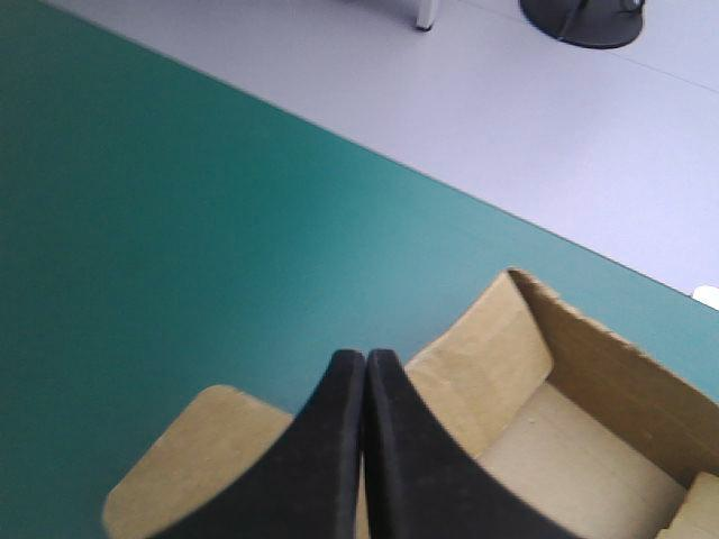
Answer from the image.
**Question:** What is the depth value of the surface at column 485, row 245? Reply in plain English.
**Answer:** The surface at column 485, row 245 has a depth from the camera of 58.9 cm.

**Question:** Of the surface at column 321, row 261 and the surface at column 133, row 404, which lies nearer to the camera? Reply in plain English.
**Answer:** Between the surface at column 321, row 261 and the surface at column 133, row 404, the one that comes first in depth is the surface at column 133, row 404.

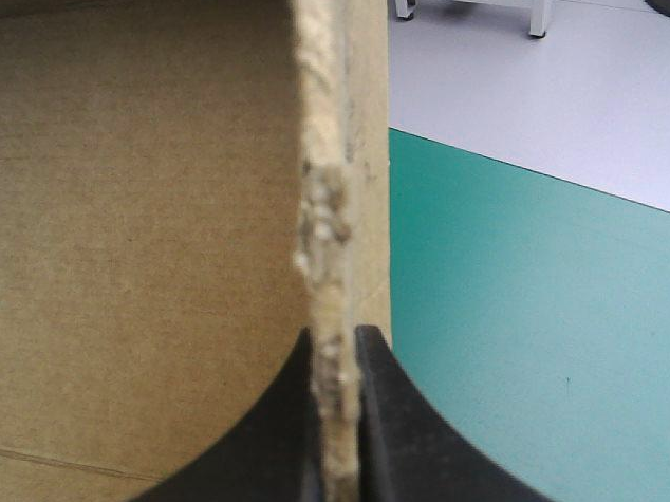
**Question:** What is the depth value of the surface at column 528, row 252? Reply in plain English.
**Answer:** The surface at column 528, row 252 has a depth from the camera of 52.6 cm.

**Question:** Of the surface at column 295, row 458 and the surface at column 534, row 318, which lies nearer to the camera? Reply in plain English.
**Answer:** Between the surface at column 295, row 458 and the surface at column 534, row 318, the one that comes first in depth is the surface at column 295, row 458.

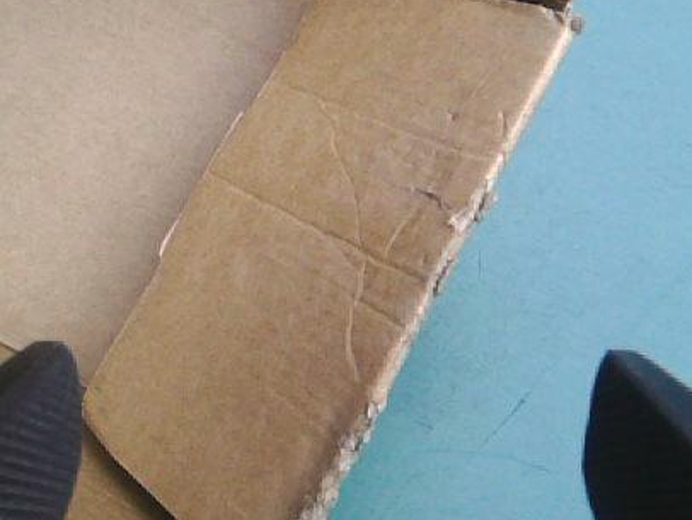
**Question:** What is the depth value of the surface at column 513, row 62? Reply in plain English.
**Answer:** The surface at column 513, row 62 has a depth from the camera of 21.1 cm.

